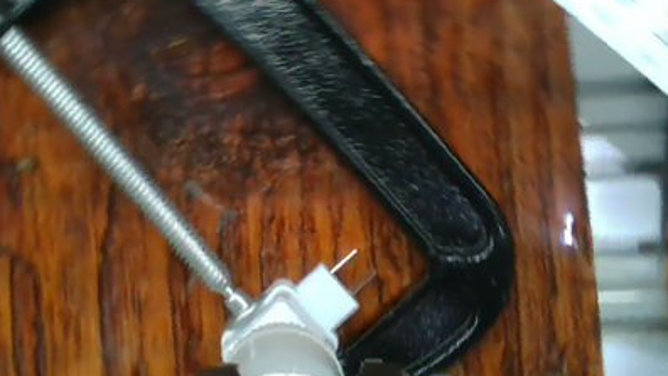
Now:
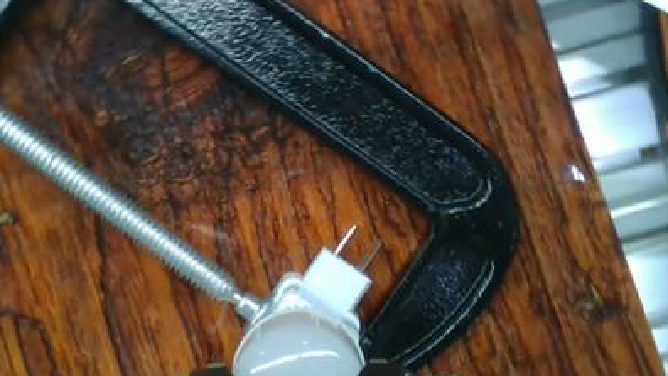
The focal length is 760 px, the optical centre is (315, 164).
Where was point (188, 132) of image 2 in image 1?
[217, 124]
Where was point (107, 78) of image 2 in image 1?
[151, 56]
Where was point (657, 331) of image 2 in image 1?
out of view
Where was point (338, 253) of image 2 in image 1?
[333, 272]
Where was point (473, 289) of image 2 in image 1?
[452, 337]
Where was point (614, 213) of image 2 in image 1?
[601, 296]
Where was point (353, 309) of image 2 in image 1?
[335, 329]
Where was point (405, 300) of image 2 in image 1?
[386, 332]
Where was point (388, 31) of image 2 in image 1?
[428, 72]
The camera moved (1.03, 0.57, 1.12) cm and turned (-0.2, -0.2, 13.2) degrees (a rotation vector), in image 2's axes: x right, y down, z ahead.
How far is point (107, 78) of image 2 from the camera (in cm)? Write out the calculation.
In image 1: (151, 56)
Lens distortion: small
With the camera's turn undone = (151, 56) rotated by (0.2, 0.2, -13.2) degrees = (133, 93)
Disparity in x = 133 − 107 = 26 px
Pixels from centre = 133 − 315 = -182 px
Depth = (focal length × move right − pixels from centre × move ahead) ÷ disparity = (760 × 1.03 − (-182) × 1.12) ÷ 26 = (782.8 − (-203.84)) ÷ 26 = 986.64 ÷ 26 = 37.9 cm
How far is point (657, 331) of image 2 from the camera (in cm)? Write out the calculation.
In image 1: out of view, so can't triangulate
Estimated depth ≈ 37.6 cm
